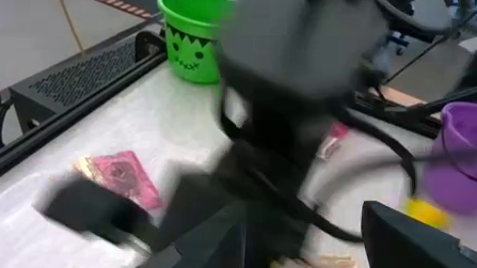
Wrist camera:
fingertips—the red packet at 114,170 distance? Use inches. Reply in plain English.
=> 16.3 inches away.
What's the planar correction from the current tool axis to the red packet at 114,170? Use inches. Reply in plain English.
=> Move the gripper 8.8 inches left and 4.4 inches down.
